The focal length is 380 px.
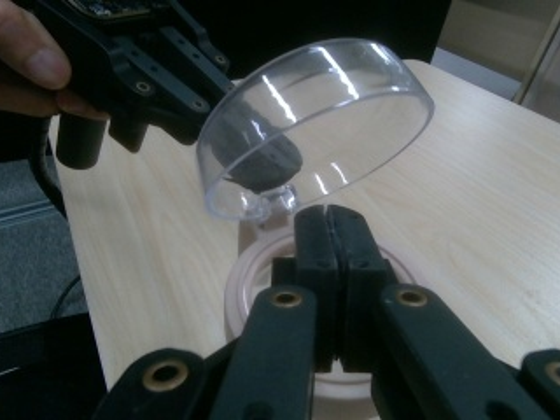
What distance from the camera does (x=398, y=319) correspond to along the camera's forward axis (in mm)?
64

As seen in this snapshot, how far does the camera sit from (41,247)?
1180 mm

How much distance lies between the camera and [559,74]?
1497 millimetres

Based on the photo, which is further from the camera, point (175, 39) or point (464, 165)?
point (464, 165)

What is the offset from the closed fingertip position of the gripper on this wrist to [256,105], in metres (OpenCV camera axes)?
(-0.020, -0.045, 0.030)

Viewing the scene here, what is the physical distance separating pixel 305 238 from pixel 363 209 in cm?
25.4

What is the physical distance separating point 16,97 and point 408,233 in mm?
277

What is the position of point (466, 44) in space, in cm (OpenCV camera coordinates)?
(88.3, -78.3, 176.6)

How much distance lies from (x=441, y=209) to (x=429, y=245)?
57 mm

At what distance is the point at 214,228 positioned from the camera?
0.30 m

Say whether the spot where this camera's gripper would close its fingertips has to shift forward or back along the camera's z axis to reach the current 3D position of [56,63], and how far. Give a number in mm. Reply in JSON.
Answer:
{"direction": "forward", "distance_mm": 38}

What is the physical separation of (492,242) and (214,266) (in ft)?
0.75

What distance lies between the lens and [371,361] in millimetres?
77

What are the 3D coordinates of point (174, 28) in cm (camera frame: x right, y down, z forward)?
(-5.4, -9.2, 19.4)

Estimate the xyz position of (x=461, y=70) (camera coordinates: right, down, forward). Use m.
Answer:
(0.898, -0.690, 1.852)

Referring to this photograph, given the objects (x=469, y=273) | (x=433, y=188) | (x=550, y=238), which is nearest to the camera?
(x=469, y=273)

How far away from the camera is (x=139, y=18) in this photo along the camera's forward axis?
0.583 feet

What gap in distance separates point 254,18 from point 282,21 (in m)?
0.09

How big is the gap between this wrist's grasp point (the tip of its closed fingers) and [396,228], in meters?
0.22

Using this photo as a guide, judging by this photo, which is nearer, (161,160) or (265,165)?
(265,165)

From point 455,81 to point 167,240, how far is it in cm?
54.6

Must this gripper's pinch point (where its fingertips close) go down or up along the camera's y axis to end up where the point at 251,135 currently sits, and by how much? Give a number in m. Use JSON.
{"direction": "up", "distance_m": 0.034}

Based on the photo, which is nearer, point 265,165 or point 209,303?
point 265,165

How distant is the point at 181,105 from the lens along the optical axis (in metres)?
0.16

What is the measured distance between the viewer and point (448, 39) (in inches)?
71.99

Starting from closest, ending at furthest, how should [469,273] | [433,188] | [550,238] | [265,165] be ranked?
[265,165] → [469,273] → [550,238] → [433,188]

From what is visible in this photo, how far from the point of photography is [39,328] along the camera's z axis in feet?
1.42
